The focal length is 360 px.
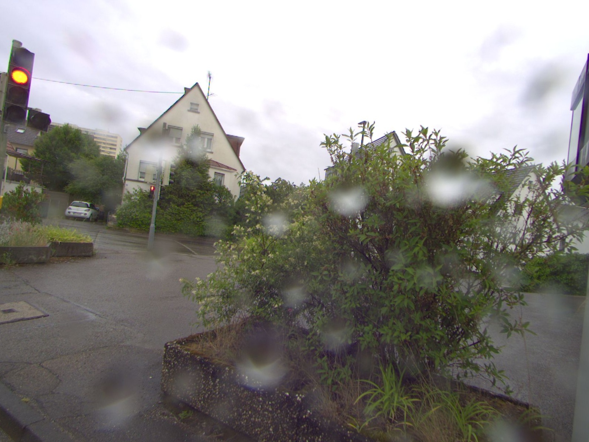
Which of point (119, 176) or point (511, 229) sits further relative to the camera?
point (119, 176)

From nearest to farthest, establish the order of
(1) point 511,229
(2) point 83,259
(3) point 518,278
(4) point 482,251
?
(4) point 482,251 → (3) point 518,278 → (1) point 511,229 → (2) point 83,259

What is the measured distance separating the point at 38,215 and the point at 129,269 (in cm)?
246

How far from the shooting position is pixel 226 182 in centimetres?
2832

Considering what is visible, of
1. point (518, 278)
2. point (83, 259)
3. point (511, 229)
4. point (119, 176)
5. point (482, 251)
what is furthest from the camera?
point (119, 176)

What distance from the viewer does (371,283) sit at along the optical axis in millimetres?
2952

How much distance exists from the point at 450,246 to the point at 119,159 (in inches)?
1336

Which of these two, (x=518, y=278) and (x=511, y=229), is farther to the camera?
(x=511, y=229)

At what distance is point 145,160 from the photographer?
88.5 feet

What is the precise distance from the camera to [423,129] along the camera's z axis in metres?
2.11

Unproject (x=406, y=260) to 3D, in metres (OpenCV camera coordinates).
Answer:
(0.65, 0.22, 2.08)

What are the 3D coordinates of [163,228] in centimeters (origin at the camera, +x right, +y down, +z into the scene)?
(-862, 46, 2430)

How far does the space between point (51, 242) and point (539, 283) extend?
928 centimetres

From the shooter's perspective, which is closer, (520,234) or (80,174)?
(520,234)

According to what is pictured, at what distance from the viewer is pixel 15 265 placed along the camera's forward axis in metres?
6.83

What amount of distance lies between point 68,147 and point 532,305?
4399 centimetres

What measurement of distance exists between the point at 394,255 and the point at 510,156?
3.06 feet

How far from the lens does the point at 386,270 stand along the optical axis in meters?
2.35

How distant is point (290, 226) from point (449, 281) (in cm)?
150

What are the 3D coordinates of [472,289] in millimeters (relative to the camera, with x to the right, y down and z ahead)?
(1200, 445, 2387)

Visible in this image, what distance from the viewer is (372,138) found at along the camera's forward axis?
2.43 m

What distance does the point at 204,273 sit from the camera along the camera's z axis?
872cm

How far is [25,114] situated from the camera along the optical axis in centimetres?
556
